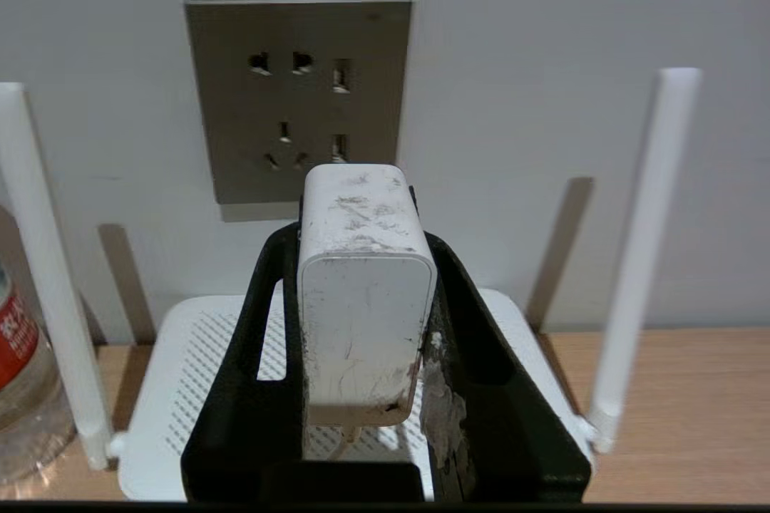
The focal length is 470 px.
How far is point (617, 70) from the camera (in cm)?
20.5
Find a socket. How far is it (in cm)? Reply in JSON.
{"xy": [229, 107], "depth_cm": 20.2}
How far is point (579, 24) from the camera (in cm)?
19.3
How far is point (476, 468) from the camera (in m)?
0.069
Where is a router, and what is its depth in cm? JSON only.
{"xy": [194, 356], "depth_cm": 25.4}
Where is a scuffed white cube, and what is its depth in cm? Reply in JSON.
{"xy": [366, 300], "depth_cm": 9.9}
